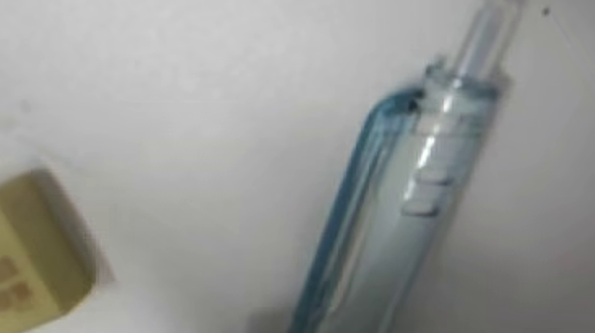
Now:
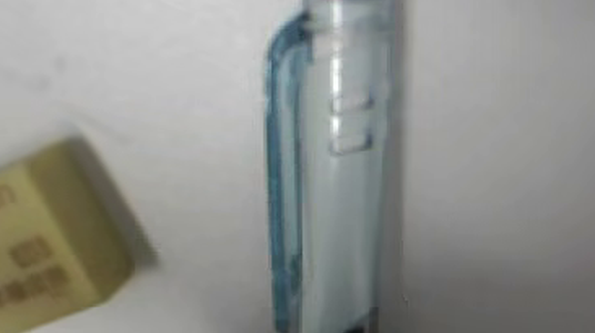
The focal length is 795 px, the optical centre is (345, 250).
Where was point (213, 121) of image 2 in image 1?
[162, 153]
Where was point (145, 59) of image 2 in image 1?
[101, 100]
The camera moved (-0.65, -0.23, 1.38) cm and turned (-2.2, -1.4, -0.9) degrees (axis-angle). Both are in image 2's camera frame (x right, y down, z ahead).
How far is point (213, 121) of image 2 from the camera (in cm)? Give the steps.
Same point in image 1: (162, 153)
Lens distortion: small
Without the rotation = (162, 153) rotated by (2.2, 1.4, 0.9) degrees = (183, 120)
Parallax in x = 183 - 213 = -30 px
Pixels from centre = 183 - 345 = -162 px
Depth = (focal length * move right - pixels from centre * move ahead) / parallax = (795 * (-0.65) - (-162) * 1.38) / (-30) = (-516.75 - (-223.56)) / (-30) = -293.19 / (-30) = 9.8 cm
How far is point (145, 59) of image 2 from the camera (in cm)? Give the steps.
Same point in image 1: (101, 100)
Lens distortion: small
Without the rotation = (101, 100) rotated by (2.2, 1.4, 0.9) degrees = (123, 66)
Parallax in x = 123 - 145 = -22 px
Pixels from centre = 123 - 345 = -222 px
Depth = (focal length * move right - pixels from centre * move ahead) / parallax = (795 * (-0.65) - (-222) * 1.38) / (-22) = (-516.75 - (-306.36)) / (-22) = -210.39 / (-22) = 9.6 cm
